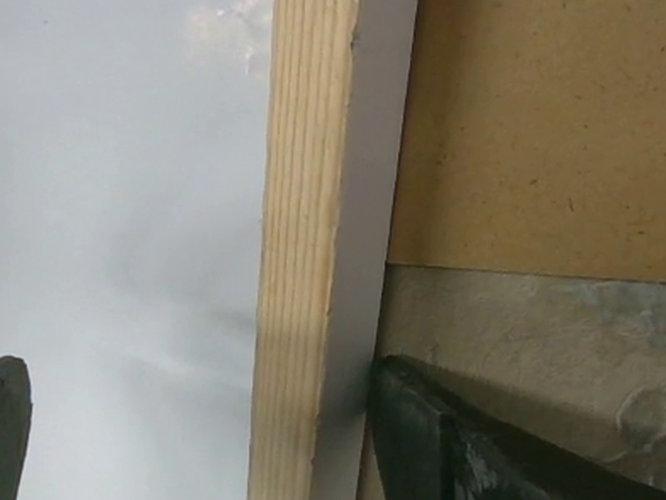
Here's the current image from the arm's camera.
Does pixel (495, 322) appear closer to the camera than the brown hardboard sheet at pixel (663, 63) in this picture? Nope.
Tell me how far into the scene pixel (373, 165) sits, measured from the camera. Roughly 13.6 cm.
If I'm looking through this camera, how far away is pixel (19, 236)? Around 20.4 cm.
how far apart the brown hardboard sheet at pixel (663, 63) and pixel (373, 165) The distance is about 4.6 cm.
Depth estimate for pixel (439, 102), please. Looks like 13.6 cm.
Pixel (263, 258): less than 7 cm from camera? Nope.
